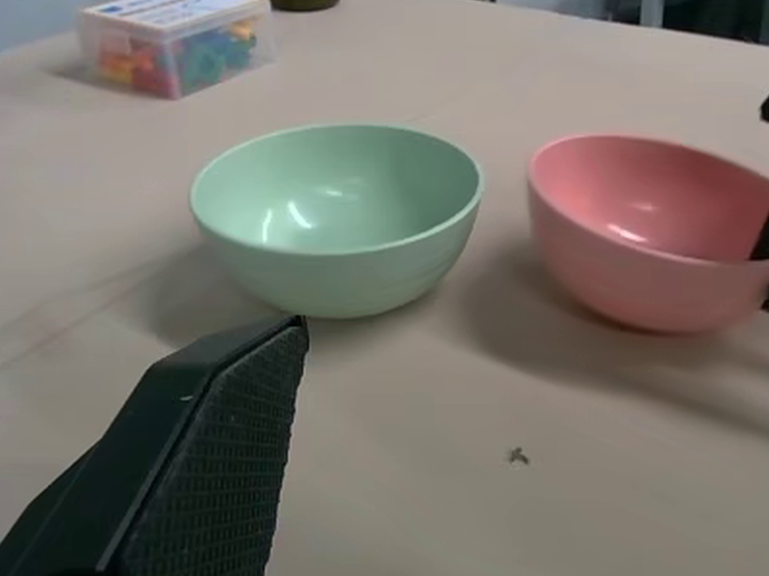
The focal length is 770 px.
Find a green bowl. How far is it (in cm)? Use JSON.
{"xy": [335, 221], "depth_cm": 39.5}
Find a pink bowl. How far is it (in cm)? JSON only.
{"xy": [644, 225], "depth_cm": 39.7}
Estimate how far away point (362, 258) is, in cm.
29.9
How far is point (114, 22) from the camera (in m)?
0.57
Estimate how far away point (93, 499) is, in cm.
6.1
